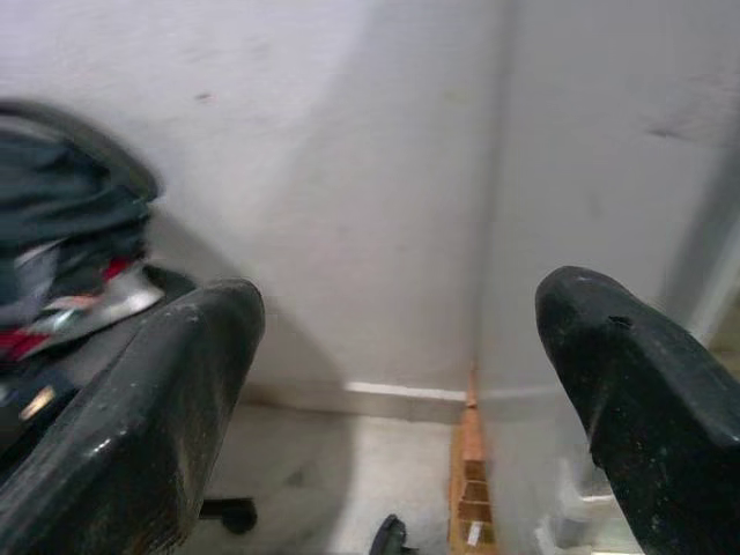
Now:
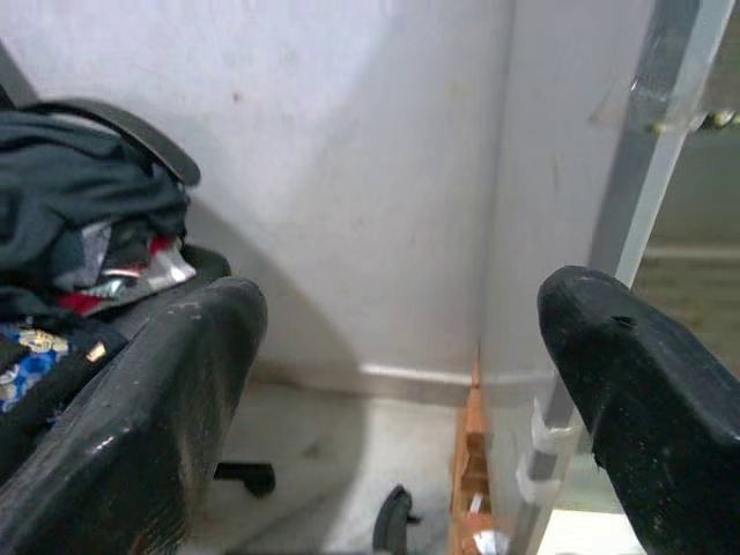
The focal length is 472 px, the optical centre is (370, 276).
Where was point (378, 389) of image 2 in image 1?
[365, 407]
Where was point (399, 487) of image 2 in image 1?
[392, 516]
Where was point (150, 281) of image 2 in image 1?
[103, 312]
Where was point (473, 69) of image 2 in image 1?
[466, 65]
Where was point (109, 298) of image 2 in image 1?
[52, 336]
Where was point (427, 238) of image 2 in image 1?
[416, 249]
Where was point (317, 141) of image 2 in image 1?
[293, 145]
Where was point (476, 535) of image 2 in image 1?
out of view
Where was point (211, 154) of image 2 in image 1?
[174, 161]
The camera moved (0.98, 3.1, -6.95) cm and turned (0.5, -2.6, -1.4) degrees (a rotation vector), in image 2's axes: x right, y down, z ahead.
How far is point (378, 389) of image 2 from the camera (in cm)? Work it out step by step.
In image 1: (365, 407)
Lens distortion: small
Without the rotation = (365, 407) rotated by (-0.5, 2.6, 1.4) degrees = (383, 412)
Disparity in y = 412 - 389 = 23 px
Pixels from centre = 412 - 276 = 136 px
Depth = (focal length * move down - pixels from centre * move ahead) / disparity = (472 * 3.1 - 136 * (-6.95)) / 23 = (1463.2 - (-945.2)) / 23 = 2408.4 / 23 = 104.7 cm
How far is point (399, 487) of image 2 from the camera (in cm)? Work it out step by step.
In image 1: (392, 516)
Lens distortion: small
Without the rotation = (392, 516) rotated by (-0.5, 2.6, 1.4) degrees = (408, 523)
Disparity in y = 523 - 487 = 36 px
Pixels from centre = 523 - 276 = 247 px
Depth = (focal length * move down - pixels from centre * move ahead) / disparity = (472 * 3.1 - 247 * (-6.95)) / 36 = (1463.2 - (-1716.65)) / 36 = 3179.85 / 36 = 88.3 cm
